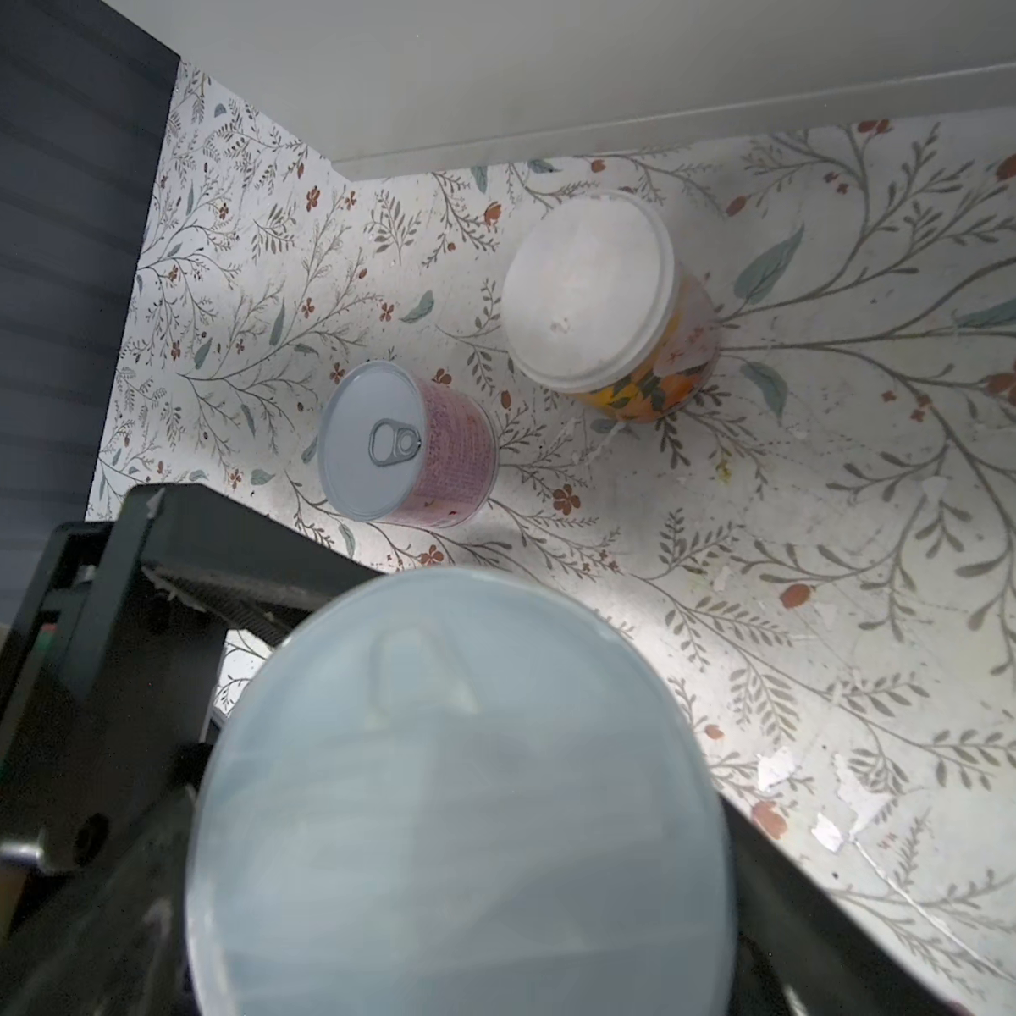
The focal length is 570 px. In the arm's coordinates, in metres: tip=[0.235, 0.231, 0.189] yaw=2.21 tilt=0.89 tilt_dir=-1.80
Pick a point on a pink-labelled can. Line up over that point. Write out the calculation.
Pink-labelled can: pixel (406, 438)
Where the gripper would land: (436, 820)
Error right in the picture: about -0.109 m
Error up in the picture: about 0.102 m
Picture right, in the arm's axes = (cos(yaw), sin(yaw)) = (cos(2.21), sin(2.21)) = (-0.597, 0.803)
Picture up, in the arm's axes = (-sin(yaw), cos(yaw)) = (-0.803, -0.597)
Move = error right * picture right + error up * picture up = -0.109 * (-0.597, 0.803) + 0.102 * (-0.803, -0.597) = (-0.017, -0.148) m
Target = tip + move = (0.235, 0.231) + (-0.017, -0.148) = (0.218, 0.083) m
Distance to move = sqrt((-0.017)^2 + (-0.148)^2) = 0.149 m
Lined up before moving (within 0.02 m)? 0.149 >= 0.02, so no
